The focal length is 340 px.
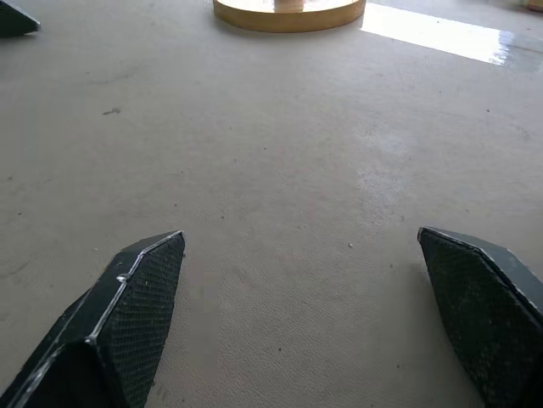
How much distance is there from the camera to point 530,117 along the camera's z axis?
160 mm

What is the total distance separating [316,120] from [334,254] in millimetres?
79

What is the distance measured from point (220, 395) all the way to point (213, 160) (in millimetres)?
93

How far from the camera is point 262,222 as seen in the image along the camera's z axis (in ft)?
0.392

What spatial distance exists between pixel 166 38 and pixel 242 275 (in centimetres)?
22.1

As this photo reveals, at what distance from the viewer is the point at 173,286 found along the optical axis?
0.093 m

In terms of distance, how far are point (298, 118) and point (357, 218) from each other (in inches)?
2.67

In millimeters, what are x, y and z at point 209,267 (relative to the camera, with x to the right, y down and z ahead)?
(-19, 20, 108)

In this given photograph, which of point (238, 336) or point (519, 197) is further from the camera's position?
point (519, 197)

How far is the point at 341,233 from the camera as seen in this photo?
115mm

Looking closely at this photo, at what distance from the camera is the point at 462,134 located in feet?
0.503

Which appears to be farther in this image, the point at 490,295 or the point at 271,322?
the point at 271,322

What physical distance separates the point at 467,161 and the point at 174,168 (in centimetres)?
12.4

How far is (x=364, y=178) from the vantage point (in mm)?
135

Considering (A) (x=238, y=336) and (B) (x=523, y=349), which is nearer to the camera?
(B) (x=523, y=349)

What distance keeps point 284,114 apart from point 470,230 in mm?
99

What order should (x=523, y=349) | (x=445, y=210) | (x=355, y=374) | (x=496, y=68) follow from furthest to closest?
1. (x=496, y=68)
2. (x=445, y=210)
3. (x=355, y=374)
4. (x=523, y=349)

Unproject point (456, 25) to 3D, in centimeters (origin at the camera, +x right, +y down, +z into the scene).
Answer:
(14.3, -13.4, 25.0)

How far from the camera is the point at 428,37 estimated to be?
0.236 m

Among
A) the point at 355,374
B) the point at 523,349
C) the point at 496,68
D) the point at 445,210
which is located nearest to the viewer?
the point at 523,349

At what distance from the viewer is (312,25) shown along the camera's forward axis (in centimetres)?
25.0

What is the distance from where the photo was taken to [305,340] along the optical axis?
0.090 meters

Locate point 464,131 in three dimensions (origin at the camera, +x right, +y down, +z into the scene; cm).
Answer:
(9.2, -3.4, 15.5)
